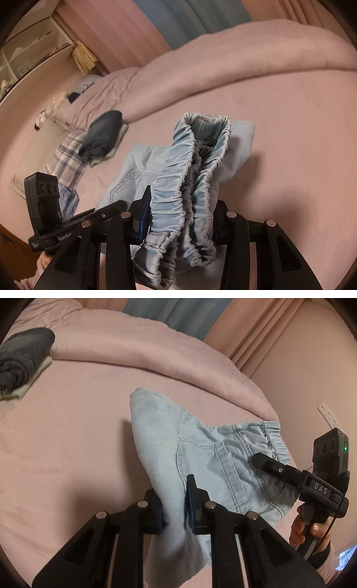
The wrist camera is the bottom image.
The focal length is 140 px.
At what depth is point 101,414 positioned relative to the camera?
0.20 metres

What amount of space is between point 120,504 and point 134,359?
0.35 metres

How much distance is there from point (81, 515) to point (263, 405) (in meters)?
0.79

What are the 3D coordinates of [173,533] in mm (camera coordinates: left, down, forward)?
(2, 66, 85)

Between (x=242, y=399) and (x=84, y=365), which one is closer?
(x=84, y=365)

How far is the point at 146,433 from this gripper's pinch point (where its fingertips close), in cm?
5.4

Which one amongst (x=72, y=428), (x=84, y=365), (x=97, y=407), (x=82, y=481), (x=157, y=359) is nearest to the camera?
(x=82, y=481)

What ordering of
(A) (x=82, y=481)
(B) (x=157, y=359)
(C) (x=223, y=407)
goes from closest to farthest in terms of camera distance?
(A) (x=82, y=481) → (B) (x=157, y=359) → (C) (x=223, y=407)

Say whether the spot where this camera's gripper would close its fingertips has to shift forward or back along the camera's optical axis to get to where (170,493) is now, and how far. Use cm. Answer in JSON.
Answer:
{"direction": "back", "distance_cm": 3.5}

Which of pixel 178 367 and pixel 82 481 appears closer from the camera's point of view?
pixel 82 481

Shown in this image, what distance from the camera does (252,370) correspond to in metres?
1.08

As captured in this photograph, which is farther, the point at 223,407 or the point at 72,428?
the point at 223,407

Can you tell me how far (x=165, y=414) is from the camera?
0.528ft

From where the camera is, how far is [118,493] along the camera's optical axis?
5.85 inches

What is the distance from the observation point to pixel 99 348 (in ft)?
0.82

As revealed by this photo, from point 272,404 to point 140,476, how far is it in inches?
49.96

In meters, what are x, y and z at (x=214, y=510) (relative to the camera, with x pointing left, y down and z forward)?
(-0.022, 0.039, 0.071)

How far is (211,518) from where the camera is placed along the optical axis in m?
0.07

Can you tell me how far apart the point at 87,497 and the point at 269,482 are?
253mm

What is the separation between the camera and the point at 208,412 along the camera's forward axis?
1.218 ft

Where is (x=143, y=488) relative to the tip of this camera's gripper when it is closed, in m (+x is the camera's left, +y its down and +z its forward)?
(0.043, 0.023, 0.037)

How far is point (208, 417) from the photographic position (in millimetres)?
355

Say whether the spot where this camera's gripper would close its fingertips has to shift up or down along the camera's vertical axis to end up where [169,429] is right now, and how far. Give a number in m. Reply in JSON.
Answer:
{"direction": "up", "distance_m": 0.051}

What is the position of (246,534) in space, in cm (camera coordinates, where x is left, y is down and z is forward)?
(-4.0, 5.1, 5.8)

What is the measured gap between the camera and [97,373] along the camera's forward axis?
25.9 cm

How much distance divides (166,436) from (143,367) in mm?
308

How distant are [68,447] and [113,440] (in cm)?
7.1
